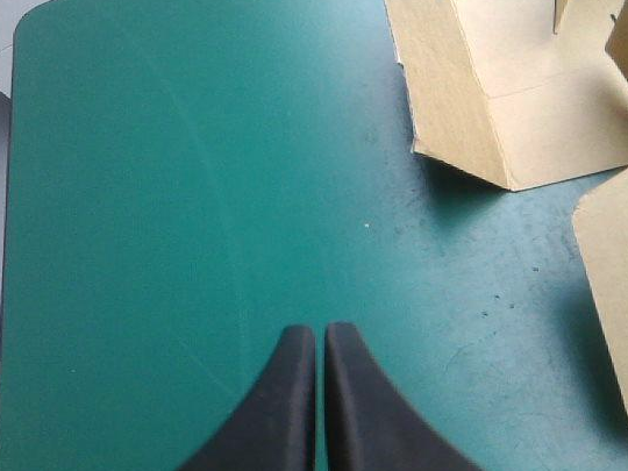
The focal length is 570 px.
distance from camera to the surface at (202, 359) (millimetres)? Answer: about 410 millimeters
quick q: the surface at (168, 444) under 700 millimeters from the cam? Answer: yes
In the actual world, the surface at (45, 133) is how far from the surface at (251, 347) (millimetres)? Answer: about 296 millimeters
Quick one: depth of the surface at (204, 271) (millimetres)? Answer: about 435 millimeters
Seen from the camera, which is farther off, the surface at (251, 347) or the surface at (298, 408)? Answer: the surface at (251, 347)
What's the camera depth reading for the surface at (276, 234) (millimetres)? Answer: about 431 millimeters
